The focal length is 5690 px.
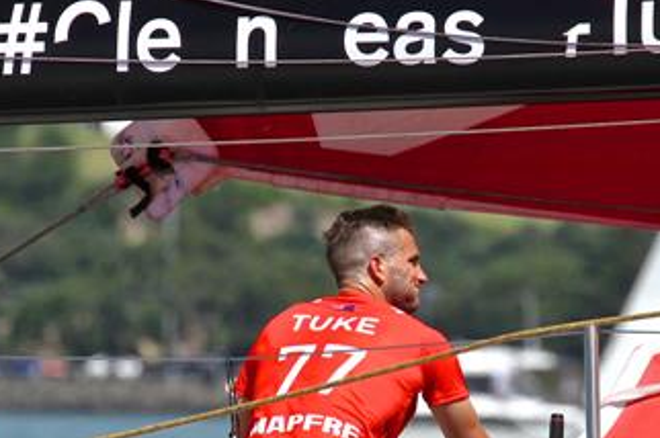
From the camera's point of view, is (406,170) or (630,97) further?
(406,170)

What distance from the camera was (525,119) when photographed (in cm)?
1197

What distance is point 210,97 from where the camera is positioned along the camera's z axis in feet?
33.4

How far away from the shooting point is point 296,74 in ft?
33.3

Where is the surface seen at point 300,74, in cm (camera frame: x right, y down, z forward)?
(-5, -26, 1014)

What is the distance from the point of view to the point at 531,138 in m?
12.4

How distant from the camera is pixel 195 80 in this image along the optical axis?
1017 cm

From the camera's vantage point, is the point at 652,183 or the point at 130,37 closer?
the point at 130,37

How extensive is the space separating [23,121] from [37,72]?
0.17 m

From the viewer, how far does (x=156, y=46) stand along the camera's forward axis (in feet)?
33.4

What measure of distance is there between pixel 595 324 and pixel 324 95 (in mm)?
1368

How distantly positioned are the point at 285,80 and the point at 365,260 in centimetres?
74

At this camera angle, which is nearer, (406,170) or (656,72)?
(656,72)

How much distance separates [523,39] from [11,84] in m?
1.01

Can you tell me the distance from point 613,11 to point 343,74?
0.52m

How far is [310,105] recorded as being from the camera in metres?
10.2

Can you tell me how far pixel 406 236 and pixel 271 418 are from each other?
0.68m

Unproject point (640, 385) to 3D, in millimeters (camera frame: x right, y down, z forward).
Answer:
(647, 348, 11891)

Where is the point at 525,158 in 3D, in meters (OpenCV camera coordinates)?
(0.43, -0.13, 12.50)

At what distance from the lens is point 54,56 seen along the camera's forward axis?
10289 millimetres

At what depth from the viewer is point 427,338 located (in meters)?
10.1
